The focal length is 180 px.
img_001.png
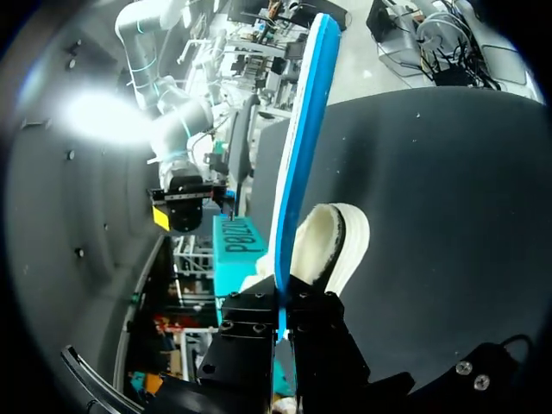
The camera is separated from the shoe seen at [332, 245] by 0.184 m.
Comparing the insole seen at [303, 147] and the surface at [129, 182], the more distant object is the surface at [129, 182].
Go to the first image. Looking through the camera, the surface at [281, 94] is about 2.595 m away.
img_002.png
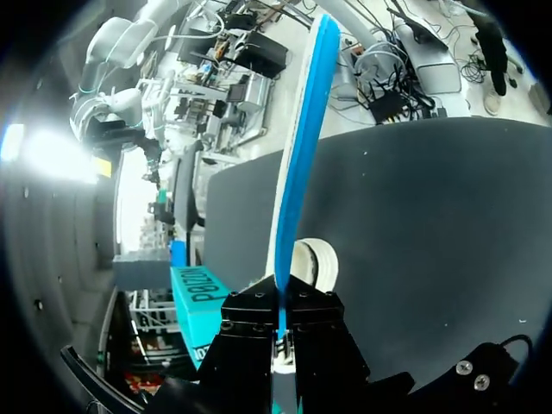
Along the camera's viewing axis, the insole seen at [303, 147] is 0.063 m out.
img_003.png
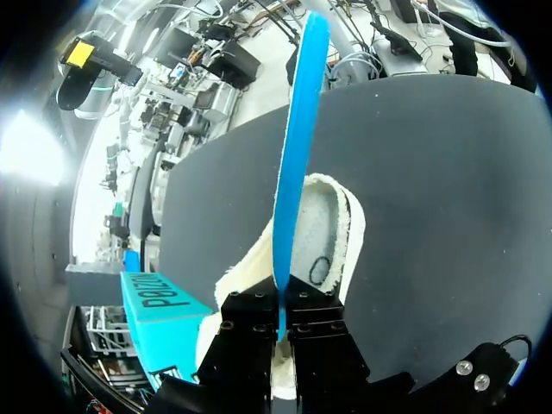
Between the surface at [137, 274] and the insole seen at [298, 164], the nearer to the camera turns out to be the insole seen at [298, 164].
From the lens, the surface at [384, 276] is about 0.146 m away.
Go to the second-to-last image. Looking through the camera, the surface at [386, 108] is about 0.710 m away.
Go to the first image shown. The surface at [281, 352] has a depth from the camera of 0.402 m.
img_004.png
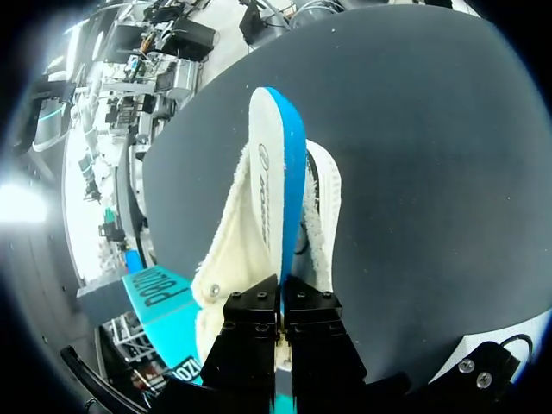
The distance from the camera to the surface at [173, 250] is 0.392 m.
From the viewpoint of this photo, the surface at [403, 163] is 0.113 m away.
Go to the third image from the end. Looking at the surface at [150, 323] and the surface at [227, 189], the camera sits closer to the surface at [227, 189].
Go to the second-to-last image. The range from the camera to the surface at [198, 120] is 1.861 m.
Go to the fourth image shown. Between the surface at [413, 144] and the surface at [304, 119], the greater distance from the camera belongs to the surface at [304, 119].
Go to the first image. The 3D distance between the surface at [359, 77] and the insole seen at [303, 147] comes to 1.575 m.
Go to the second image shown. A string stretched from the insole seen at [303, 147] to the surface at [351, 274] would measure 0.200 m.
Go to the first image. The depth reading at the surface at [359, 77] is 1.061 m.
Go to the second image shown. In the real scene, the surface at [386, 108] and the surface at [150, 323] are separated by 4.852 m, point to point.
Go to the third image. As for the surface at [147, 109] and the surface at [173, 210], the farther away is the surface at [147, 109].
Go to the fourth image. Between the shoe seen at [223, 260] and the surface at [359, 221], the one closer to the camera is the shoe seen at [223, 260].
